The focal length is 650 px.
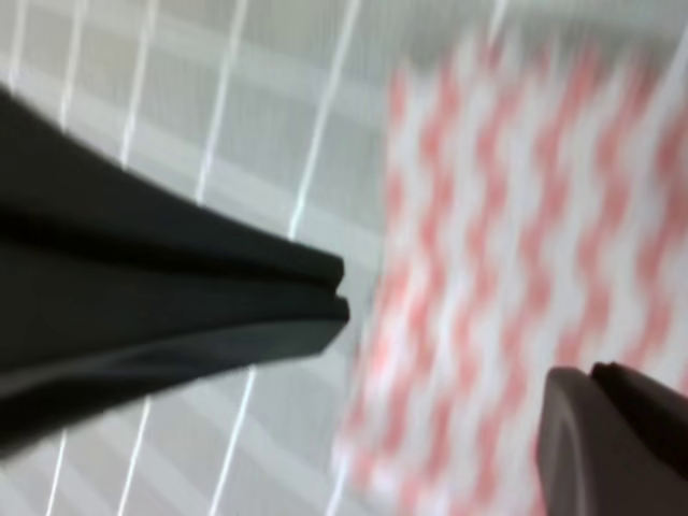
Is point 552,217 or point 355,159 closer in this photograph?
point 552,217

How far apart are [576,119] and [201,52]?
5.69 inches

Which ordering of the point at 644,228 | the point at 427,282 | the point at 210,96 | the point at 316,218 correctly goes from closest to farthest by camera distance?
the point at 644,228, the point at 427,282, the point at 316,218, the point at 210,96

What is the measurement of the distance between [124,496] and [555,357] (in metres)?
0.201

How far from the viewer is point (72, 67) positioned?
0.296m

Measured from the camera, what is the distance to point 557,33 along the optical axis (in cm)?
17.0

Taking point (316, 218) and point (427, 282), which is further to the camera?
point (316, 218)

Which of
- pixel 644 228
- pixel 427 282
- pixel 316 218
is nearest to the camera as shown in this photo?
pixel 644 228

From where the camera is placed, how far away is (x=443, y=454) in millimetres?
192

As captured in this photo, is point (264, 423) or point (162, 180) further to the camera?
point (162, 180)

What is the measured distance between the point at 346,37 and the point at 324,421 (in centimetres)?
12.5

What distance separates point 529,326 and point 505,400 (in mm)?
22

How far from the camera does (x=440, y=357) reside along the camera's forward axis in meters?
0.192

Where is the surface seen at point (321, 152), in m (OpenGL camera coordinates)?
(-0.003, 0.041, -0.216)

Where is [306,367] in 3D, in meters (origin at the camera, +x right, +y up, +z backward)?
(-0.009, -0.031, -0.223)

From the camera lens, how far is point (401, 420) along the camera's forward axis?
20.1 cm

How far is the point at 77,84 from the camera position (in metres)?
0.295

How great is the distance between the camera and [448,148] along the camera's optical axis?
7.39 inches

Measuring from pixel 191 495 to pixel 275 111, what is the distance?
0.152 meters

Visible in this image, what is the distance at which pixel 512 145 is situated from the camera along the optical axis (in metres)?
0.177

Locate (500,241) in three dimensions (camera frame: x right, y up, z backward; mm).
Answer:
(46, 10, -179)

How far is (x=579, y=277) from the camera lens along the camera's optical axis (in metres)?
0.168

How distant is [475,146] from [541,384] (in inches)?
2.64
